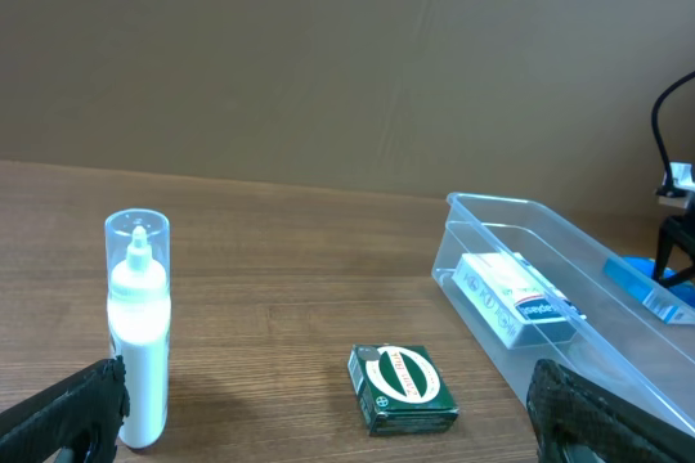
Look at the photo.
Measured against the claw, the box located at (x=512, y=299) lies right.
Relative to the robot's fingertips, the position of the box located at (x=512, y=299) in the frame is higher.
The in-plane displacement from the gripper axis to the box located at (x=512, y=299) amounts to 0.155 m right and 0.134 m down.
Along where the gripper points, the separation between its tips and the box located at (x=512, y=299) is 0.223 m.
